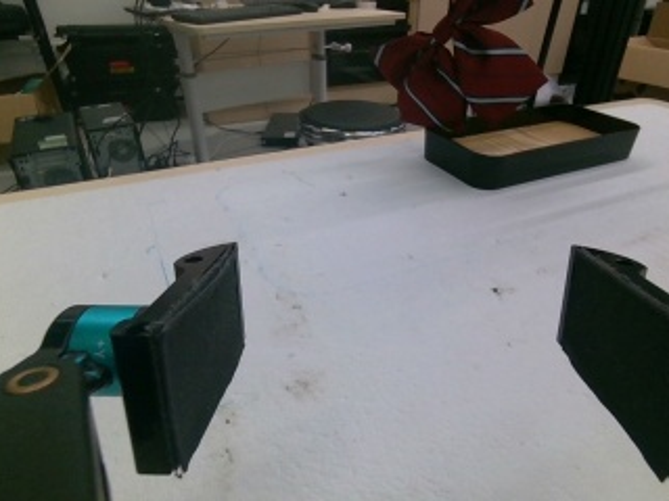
Prompt: Estimate depth: the tray at (529,159). No need to be exact.
Response: 373 mm from the camera.

Prompt: What's the camera's distance to the spot at pixel (371,408)? No need to be exact.
Response: It's 193 mm away.

Prompt: Estimate depth: the spot at pixel (166,49). No need to be exact.
Response: Roughly 2431 mm from the viewpoint.

Prompt: How far apart, point to point, are the tray at (529,159) and the spot at pixel (124,191)? No need to be exact.
Response: My estimate is 338 mm.

Prompt: In three-dimensional space, how far apart are the spot at pixel (47,297) and the spot at pixel (371,408)? No need to be exact.
Response: It comes to 195 mm.

Prompt: the spot at pixel (561,157) further from lens than the spot at pixel (97,32)
(Y/N)
Response: N

Prompt: What depth does the camera see the spot at pixel (124,191) at? No need to be exact.
Response: 380 mm, roughly.

Prompt: Depth reading at the spot at pixel (364,257)? No need to be exact.
Response: Around 291 mm.

